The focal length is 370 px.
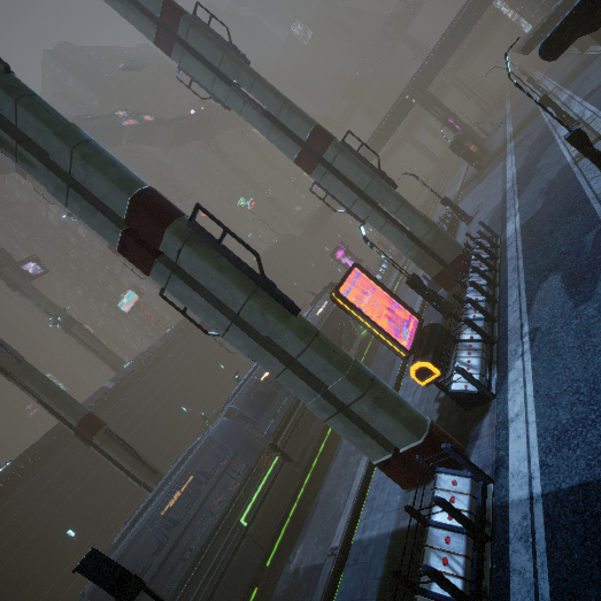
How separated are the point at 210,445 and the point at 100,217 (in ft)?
98.0

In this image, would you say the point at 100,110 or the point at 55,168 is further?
the point at 100,110

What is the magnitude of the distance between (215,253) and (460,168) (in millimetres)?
60914

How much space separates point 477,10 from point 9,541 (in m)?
60.9

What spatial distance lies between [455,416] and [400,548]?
371 centimetres

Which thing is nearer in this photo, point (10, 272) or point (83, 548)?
point (83, 548)

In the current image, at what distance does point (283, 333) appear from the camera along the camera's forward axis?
356 inches

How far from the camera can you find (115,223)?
31.4 feet

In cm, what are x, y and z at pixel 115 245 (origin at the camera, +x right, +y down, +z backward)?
(-490, -150, -998)

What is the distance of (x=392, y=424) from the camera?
8985 mm

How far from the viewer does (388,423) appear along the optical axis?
9.02 m

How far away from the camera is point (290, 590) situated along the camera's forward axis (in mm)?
14305

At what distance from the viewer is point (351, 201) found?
1781cm

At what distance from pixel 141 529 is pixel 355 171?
30070 mm

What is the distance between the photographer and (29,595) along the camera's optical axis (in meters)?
25.0

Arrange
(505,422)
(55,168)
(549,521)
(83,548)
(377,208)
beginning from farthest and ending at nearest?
(83,548) > (377,208) > (55,168) > (505,422) > (549,521)

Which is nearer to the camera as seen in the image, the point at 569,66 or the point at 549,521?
the point at 549,521

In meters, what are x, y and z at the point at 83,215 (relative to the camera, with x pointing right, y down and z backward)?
(-5.71, -2.27, -9.90)

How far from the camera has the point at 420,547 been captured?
841cm

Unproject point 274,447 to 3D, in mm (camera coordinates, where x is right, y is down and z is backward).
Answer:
(-1280, 7369, -19018)

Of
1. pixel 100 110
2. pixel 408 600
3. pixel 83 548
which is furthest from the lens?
pixel 100 110

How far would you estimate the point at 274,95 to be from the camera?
658 inches

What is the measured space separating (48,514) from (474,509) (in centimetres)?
3069
